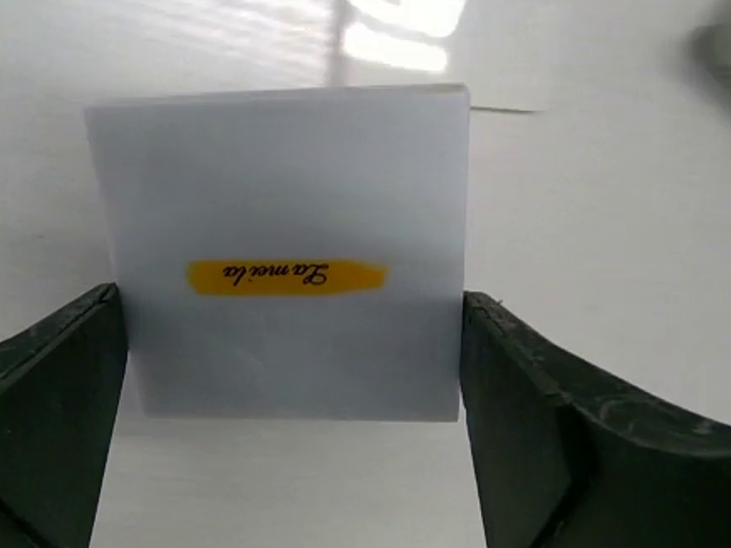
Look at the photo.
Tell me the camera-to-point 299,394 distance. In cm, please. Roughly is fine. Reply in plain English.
That's 14 cm.

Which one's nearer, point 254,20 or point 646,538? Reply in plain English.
Point 646,538 is the nearer one.

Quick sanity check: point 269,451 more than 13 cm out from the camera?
Yep

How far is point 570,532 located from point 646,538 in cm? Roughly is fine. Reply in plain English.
Just about 2 cm.

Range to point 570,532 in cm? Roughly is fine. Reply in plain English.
The camera is 8 cm from point 570,532.

